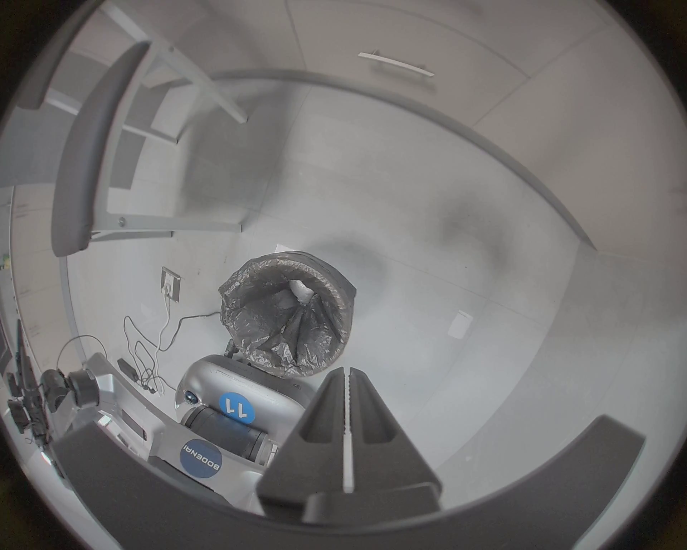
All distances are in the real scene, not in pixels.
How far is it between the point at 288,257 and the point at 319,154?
0.36 m

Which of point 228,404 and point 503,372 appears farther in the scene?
point 503,372

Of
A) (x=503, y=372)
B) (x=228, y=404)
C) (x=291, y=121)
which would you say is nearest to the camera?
(x=228, y=404)

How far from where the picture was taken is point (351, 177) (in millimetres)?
487

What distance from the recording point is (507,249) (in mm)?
500

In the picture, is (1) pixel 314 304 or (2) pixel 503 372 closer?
(1) pixel 314 304

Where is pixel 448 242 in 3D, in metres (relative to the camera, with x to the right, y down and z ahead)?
(0.318, -0.096, 0.508)

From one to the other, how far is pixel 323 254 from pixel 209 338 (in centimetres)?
56.5

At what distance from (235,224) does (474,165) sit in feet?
2.48

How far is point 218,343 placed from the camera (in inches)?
23.87

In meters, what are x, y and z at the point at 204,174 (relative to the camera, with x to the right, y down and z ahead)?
(-0.476, -0.342, 0.497)

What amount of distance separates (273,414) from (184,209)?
72.0 cm

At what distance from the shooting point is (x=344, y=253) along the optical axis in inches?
20.87

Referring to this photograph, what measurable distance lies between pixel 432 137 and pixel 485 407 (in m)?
1.15

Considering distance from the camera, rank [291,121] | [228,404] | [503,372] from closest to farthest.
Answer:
[228,404]
[291,121]
[503,372]

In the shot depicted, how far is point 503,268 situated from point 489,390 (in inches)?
22.23

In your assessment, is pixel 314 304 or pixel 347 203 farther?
pixel 347 203

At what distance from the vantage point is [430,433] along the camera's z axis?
67.4 cm

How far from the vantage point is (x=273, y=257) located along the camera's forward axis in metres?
0.30

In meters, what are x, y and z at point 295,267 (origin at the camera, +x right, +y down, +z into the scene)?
(-0.077, -0.012, 0.292)

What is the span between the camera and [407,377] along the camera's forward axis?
60.2 centimetres

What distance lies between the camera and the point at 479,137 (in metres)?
0.39

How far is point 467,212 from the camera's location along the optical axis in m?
0.49
